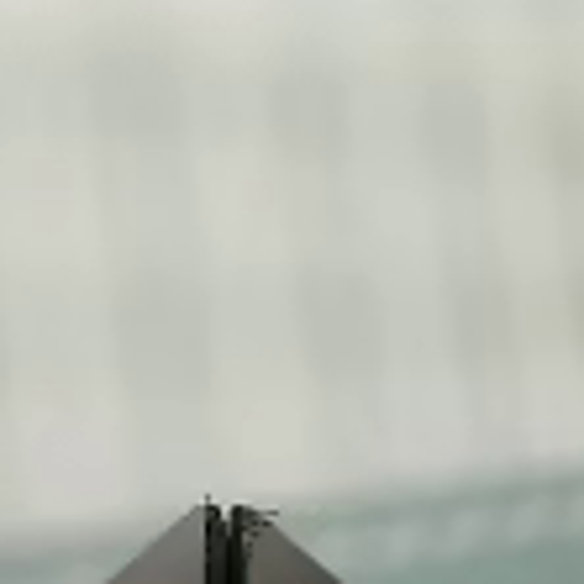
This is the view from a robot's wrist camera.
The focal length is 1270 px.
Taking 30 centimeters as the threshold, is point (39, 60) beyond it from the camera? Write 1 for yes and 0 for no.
1
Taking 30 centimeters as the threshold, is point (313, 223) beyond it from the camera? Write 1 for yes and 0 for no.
1
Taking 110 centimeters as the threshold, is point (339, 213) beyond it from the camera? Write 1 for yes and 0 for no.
0
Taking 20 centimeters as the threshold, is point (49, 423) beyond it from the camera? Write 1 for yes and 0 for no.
1
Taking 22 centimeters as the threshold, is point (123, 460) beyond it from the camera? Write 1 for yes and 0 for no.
1
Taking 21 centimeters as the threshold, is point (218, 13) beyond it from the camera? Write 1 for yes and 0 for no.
1
